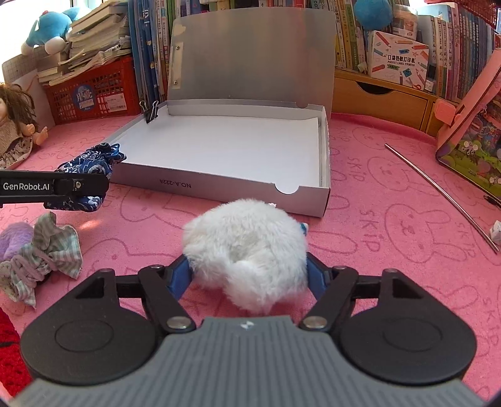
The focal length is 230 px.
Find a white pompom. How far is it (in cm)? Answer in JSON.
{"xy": [246, 250], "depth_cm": 12.4}
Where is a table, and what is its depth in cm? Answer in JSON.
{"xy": [391, 234], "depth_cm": 19.1}
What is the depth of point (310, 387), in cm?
3.4
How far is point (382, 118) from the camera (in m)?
0.373
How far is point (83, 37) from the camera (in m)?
0.347
